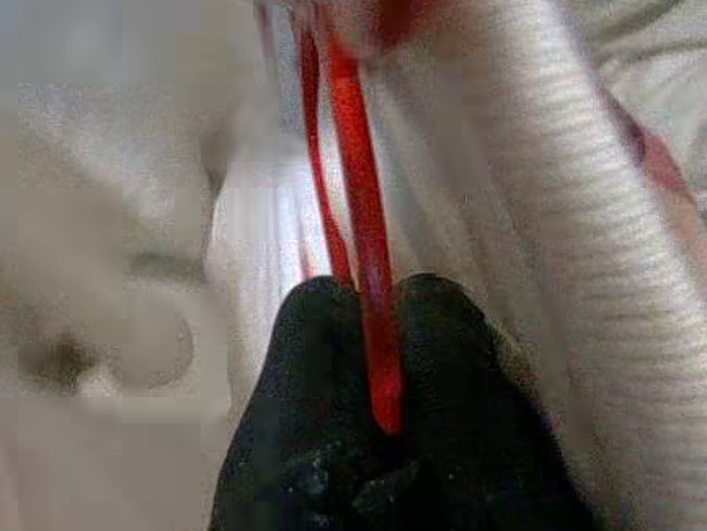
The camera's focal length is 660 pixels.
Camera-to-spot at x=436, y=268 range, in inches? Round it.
Roughly 3 inches
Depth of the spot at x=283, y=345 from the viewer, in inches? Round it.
Roughly 3 inches
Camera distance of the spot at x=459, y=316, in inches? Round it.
Roughly 3 inches
